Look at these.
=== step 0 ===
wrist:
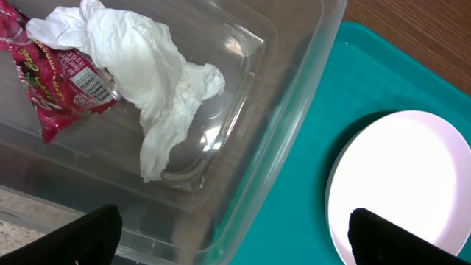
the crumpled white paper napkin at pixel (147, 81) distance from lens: 16.4 centimeters
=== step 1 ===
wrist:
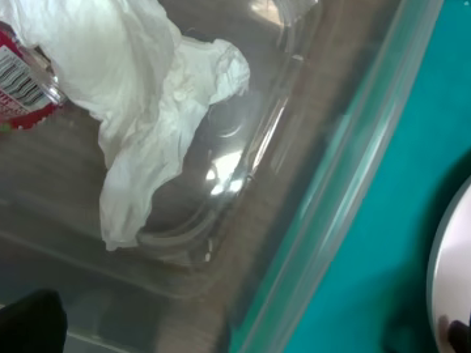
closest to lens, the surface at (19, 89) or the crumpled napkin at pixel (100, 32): the crumpled napkin at pixel (100, 32)
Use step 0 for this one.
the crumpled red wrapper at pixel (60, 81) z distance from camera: 16.7 centimeters
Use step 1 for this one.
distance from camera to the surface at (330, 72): 22.8 centimeters
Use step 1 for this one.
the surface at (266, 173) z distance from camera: 22.8 centimeters
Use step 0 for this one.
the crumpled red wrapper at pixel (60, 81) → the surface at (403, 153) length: 33.4 centimeters
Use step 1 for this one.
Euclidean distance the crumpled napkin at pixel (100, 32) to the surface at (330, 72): 12.2 centimeters
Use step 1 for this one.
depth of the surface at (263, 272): 23.3 centimeters
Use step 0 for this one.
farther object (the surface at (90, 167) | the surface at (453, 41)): the surface at (453, 41)
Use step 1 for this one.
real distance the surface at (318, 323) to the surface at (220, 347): 5.6 centimeters
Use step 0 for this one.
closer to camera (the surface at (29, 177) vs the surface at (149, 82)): the surface at (149, 82)
